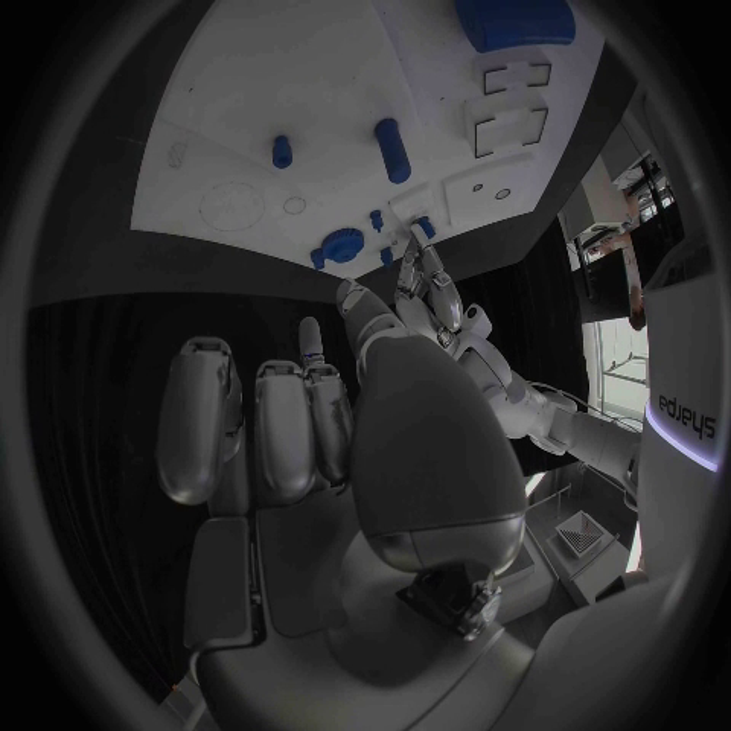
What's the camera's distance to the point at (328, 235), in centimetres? 24.7 cm
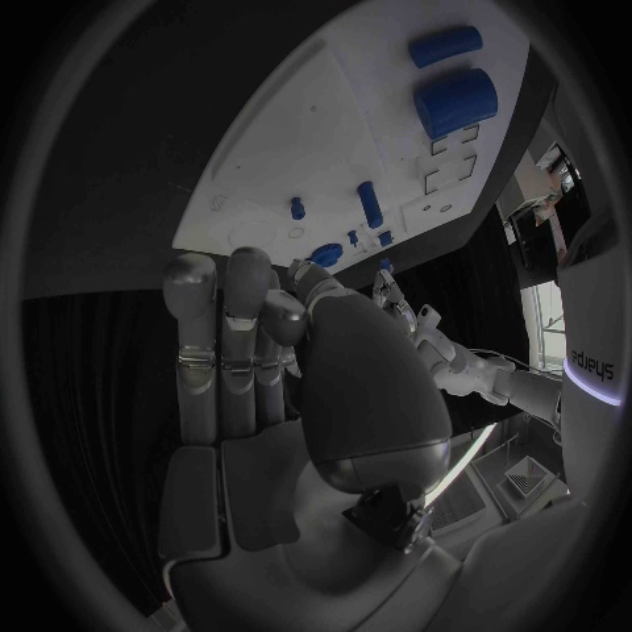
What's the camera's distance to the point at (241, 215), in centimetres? 17.0 cm
